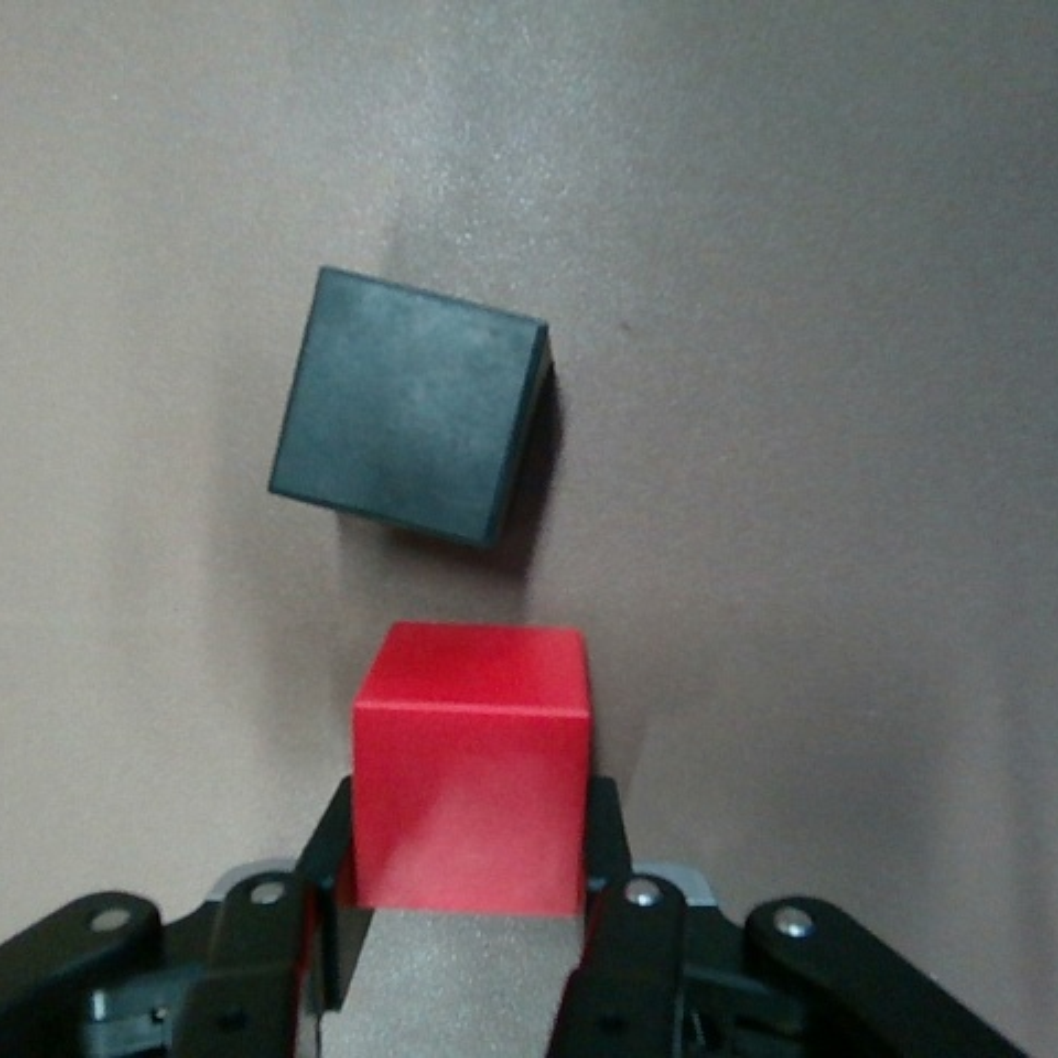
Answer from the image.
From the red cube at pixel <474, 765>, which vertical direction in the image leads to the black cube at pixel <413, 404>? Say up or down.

Up

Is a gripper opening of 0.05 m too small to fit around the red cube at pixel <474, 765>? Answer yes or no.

No

